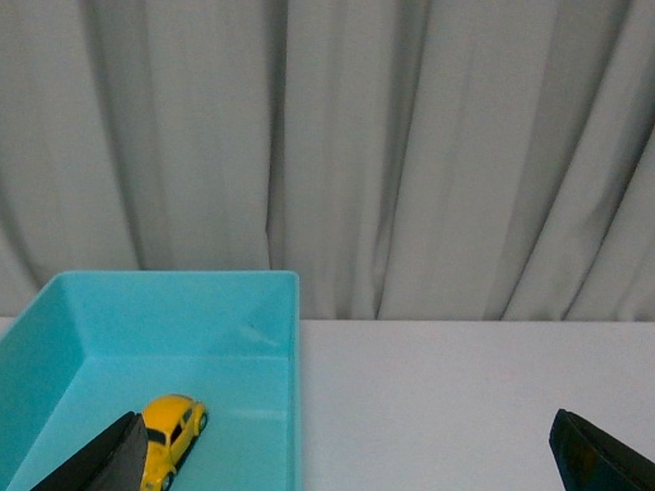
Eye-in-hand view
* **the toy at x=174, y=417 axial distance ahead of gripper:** 21.7 cm
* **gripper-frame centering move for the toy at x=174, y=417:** Left: 10.2 cm, then down: 19.5 cm
